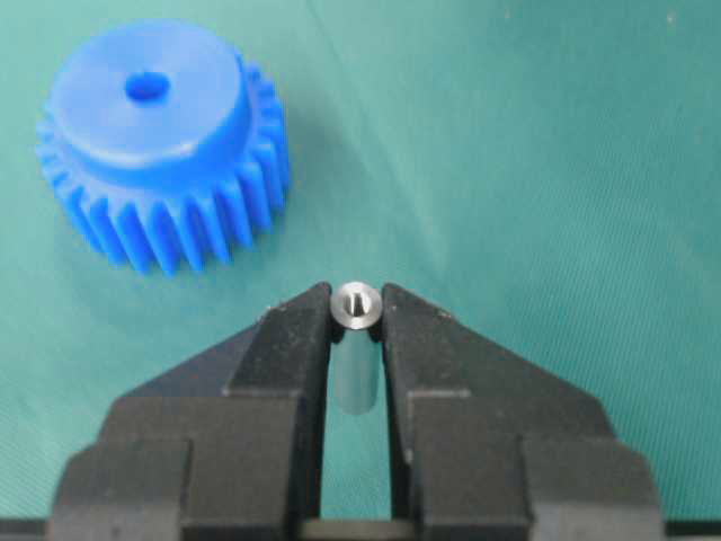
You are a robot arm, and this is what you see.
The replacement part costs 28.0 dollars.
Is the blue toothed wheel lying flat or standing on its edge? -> Lying flat
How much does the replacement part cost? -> The replacement part costs 28.0 dollars.
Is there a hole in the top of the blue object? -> Yes, there is
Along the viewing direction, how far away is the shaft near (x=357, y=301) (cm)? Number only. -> 14.3
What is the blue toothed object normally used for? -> Passing on rotation in a machine
